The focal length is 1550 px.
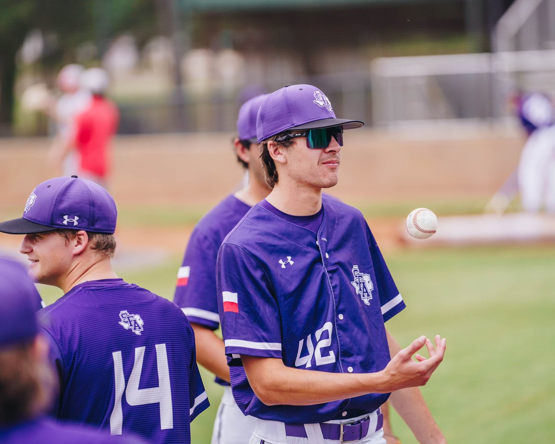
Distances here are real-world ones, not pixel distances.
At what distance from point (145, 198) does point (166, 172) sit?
90cm

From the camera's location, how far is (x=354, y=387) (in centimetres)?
492

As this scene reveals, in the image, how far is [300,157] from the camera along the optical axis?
552cm

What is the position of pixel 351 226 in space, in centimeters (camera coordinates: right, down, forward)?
(28, 2, 580)

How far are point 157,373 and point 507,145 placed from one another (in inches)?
1250

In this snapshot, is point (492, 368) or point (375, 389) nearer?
point (375, 389)

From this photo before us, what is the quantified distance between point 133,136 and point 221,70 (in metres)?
6.20

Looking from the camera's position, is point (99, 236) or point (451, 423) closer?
point (99, 236)

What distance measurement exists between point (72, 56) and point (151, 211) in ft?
48.4

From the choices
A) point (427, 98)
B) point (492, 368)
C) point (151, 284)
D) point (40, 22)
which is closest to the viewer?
point (492, 368)

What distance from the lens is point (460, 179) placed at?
37062 mm

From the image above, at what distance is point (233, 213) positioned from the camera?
729 centimetres

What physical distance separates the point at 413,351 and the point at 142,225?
1081 inches

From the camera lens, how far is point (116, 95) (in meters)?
56.3

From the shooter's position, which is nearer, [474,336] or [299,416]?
[299,416]

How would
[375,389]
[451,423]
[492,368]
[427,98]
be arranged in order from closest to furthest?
1. [375,389]
2. [451,423]
3. [492,368]
4. [427,98]

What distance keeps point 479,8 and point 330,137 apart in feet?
138

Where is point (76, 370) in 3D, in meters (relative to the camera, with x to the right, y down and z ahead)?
(-0.61, 0.45, 4.68)

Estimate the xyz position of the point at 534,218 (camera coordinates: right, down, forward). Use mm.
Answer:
(4416, -60, 26656)

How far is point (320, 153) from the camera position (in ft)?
18.1

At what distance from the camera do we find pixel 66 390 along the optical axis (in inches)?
185

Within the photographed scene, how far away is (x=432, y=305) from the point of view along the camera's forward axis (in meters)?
18.0

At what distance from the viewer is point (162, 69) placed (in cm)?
5997
